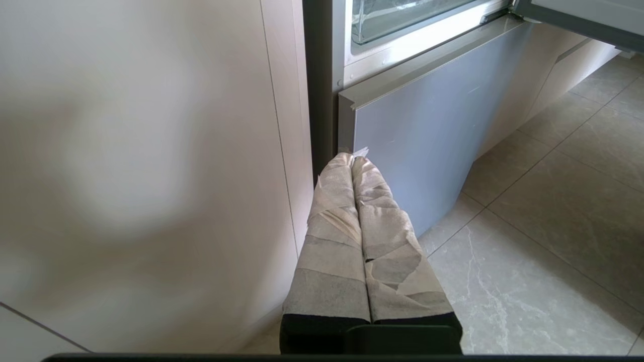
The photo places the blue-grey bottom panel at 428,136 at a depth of 768 mm.
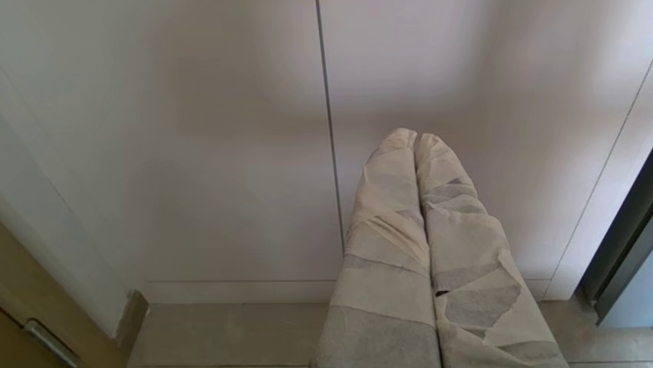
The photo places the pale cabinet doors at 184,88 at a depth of 725 mm.
